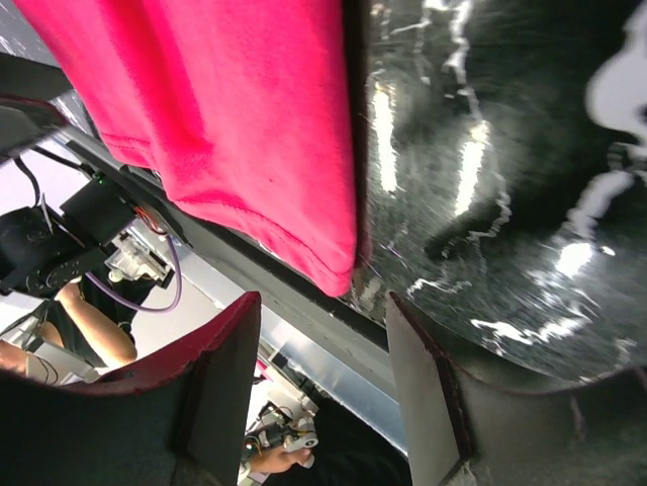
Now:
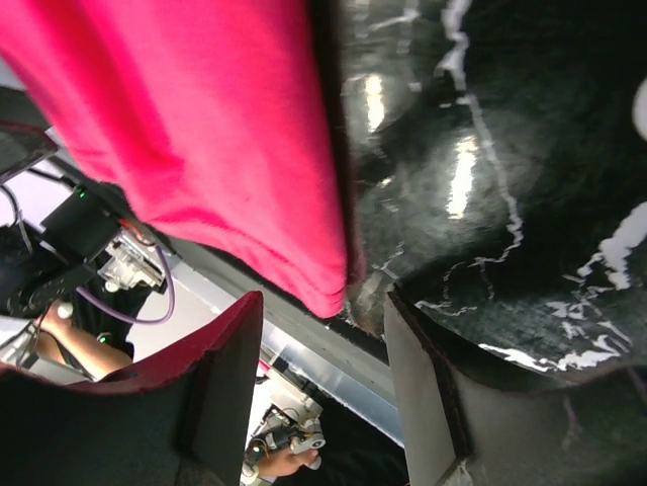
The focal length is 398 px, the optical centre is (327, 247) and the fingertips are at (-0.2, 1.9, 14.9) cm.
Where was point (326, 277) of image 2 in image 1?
[337, 256]
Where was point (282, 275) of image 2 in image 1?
[295, 256]
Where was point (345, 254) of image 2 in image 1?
[355, 234]
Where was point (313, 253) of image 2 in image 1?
[327, 232]
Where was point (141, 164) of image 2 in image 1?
[175, 145]
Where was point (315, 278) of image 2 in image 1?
[326, 258]
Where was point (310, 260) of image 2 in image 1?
[323, 240]
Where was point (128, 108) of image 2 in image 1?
[171, 95]
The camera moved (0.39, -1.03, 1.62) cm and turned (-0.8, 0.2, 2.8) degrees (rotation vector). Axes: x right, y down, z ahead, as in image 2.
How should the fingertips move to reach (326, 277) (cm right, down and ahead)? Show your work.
In image 1: (337, 256)
Lens distortion: small
With the camera's turn undone = (337, 256) rotated by (0.8, -0.2, -2.8) degrees = (336, 250)
Parallax in y = 250 - 277 = -27 px
Pixels from centre = 250 - 247 = 3 px
Depth = (focal length * move down - pixels from centre * move ahead) / parallax = (398 * (-1.03) - 3 * 1.62) / (-27) = (-409.94 - 4.86) / (-27) = -414.8 / (-27) = 15.4 cm
Right of the camera = (x - centre x) * depth / focal length = (326 - 327) * 15.4 / 398 = 0.0 cm
Down from the camera = (y - centre y) * depth / focal length = (277 - 247) * 15.4 / 398 = 1.2 cm
From the fingertips = (right, down, depth) - fingertips = (0.0, 1.2, 15.4) - (-0.2, 1.9, 14.9) = (0.2, -0.7, 0.5) cm
Between the fingers? maybe
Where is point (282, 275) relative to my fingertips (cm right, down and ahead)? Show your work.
In image 1: (295, 256)
Lens distortion: small
With the camera's turn undone = (295, 256) rotated by (0.8, -0.2, -2.8) degrees = (294, 252)
Parallax in y = 252 - 275 = -23 px
Pixels from centre = 252 - 247 = 5 px
Depth = (focal length * move down - pixels from centre * move ahead) / parallax = (398 * (-1.03) - 5 * 1.62) / (-23) = (-409.94 - 8.1) / (-23) = -418.04 / (-23) = 18.2 cm
Right of the camera = (x - centre x) * depth / focal length = (282 - 327) * 18.2 / 398 = -2.1 cm
Down from the camera = (y - centre y) * depth / focal length = (275 - 247) * 18.2 / 398 = 1.3 cm
From the fingertips = (right, down, depth) - fingertips = (-2.1, 1.3, 18.2) - (-0.2, 1.9, 14.9) = (-1.9, -0.6, 3.3) cm
Between the fingers? no
